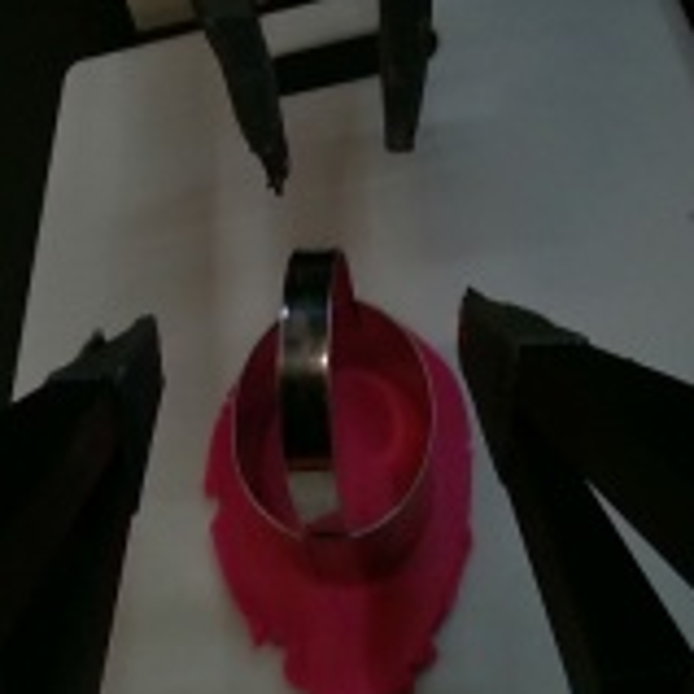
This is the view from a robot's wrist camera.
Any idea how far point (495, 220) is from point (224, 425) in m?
0.111
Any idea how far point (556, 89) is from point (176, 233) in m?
0.157
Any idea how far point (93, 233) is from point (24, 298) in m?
0.035
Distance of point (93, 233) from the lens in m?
0.280
